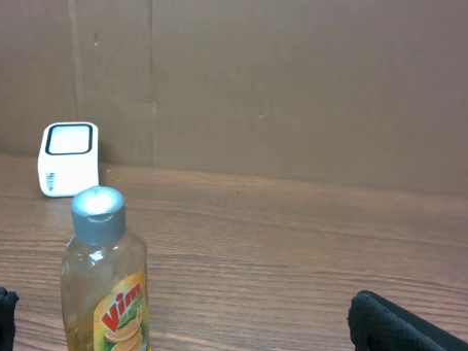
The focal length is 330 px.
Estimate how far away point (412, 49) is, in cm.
50.0
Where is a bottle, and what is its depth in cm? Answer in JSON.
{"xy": [103, 273], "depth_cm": 19.8}
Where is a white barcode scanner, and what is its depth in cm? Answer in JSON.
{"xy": [68, 147], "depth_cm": 53.5}
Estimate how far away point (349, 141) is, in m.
0.573
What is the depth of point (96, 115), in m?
0.632
